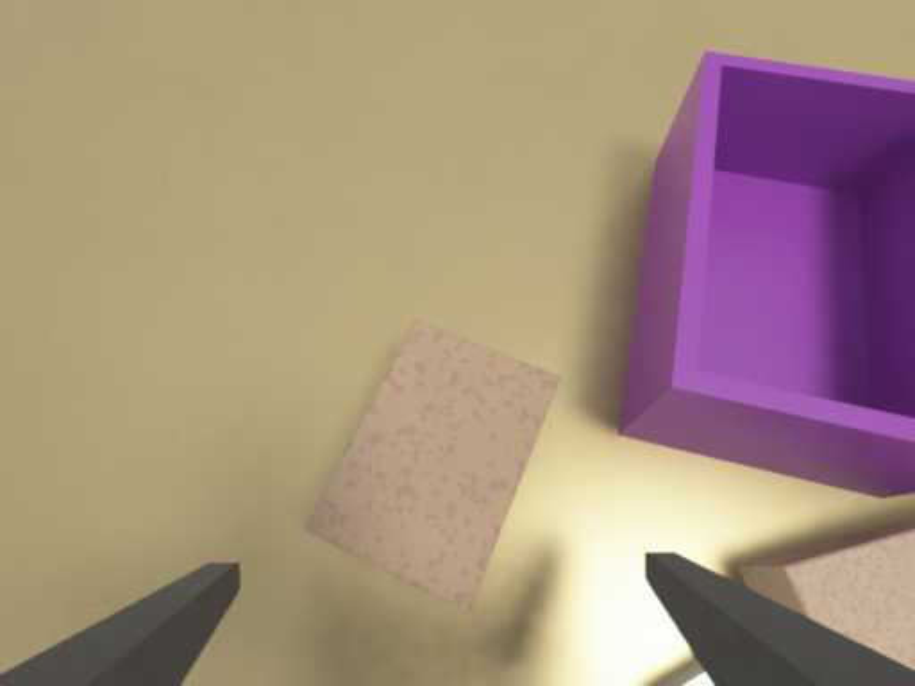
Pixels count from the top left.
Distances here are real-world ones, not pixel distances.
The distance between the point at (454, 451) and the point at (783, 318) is 14.9 cm.
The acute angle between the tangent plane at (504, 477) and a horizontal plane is 0 degrees.
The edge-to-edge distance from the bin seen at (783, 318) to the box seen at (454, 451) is 2.9 cm.
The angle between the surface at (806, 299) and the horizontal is 0 degrees.
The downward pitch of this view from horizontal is 66 degrees.
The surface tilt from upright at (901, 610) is 90 degrees.
